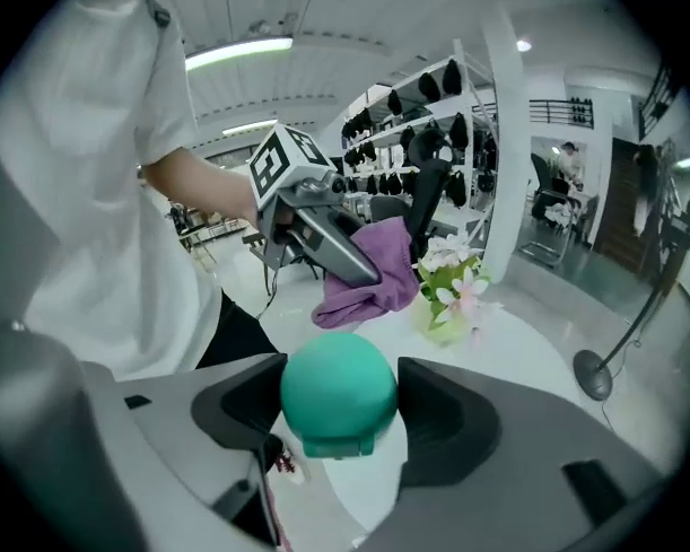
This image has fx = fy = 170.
(1) So is point 387,294 further from the camera than 0.2m, would you say? Answer in JSON.
Solution: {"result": false}
(2) Which is closer to the camera if you compare point 374,285 and point 498,251? Answer in JSON.
Solution: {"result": "point 374,285"}
(3) depth of point 386,213 relative to point 443,296, how much more
[m] Answer in JSON.
Solution: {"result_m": 1.017}
(4) Estimate how far from the lens point 360,315 is. [m] Answer in JSON.
Solution: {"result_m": 0.156}
(5) What is the depth value of point 274,163 in m? Answer in JSON.
Solution: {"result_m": 0.143}
(6) Length of the straight line joining point 387,294 and point 498,251 in m? Answer in JSON.
Solution: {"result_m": 1.952}
